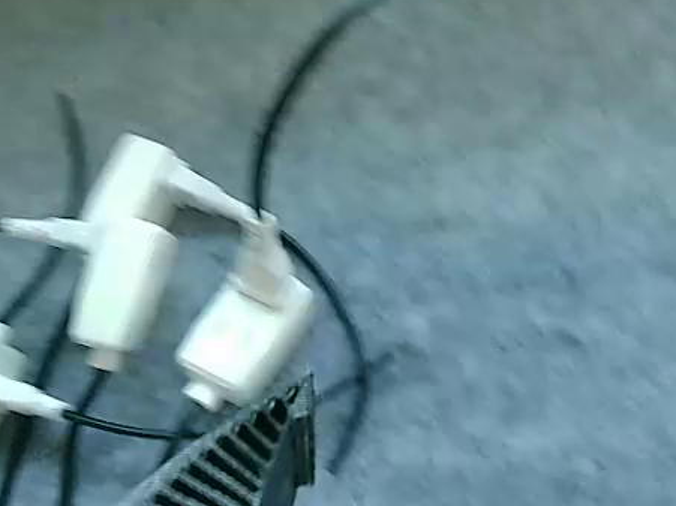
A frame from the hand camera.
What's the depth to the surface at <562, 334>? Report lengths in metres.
0.235
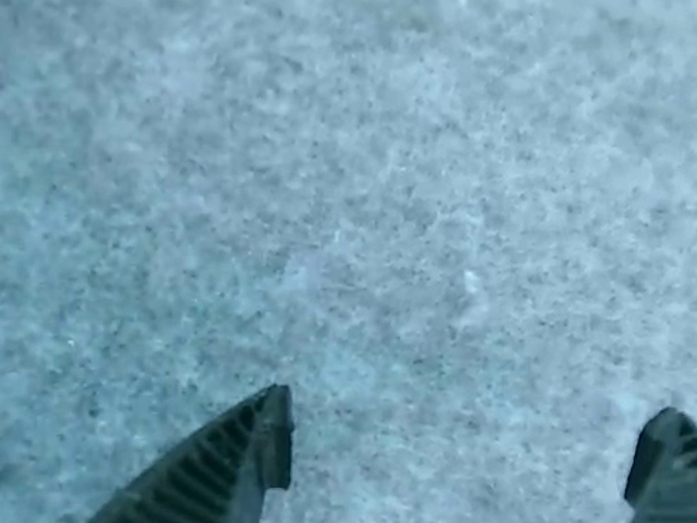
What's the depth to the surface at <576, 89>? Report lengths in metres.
0.153
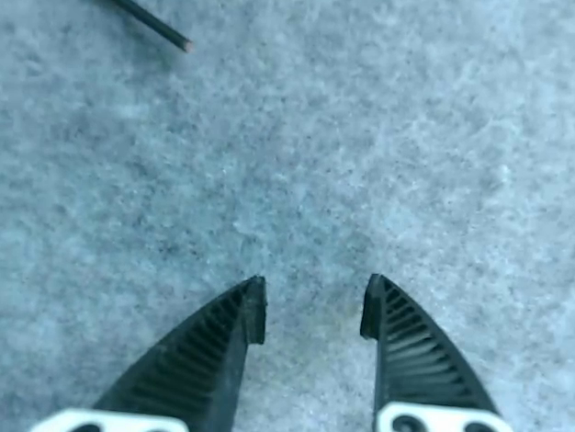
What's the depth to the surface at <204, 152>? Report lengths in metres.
0.122
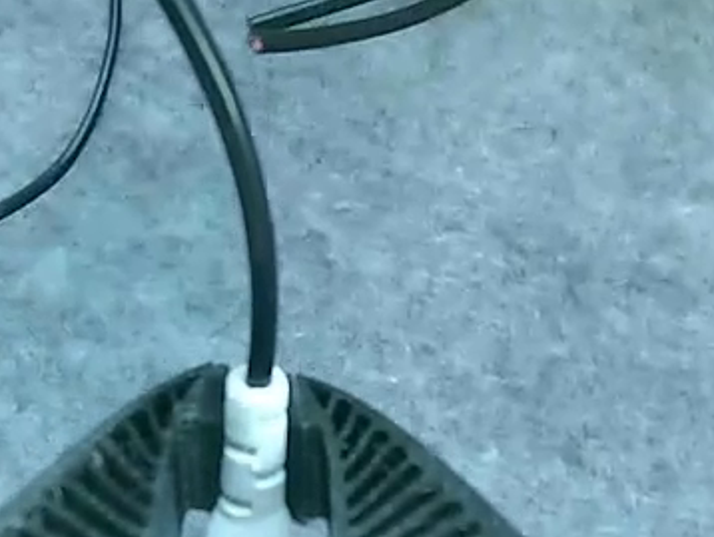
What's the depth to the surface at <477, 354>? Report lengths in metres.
0.216
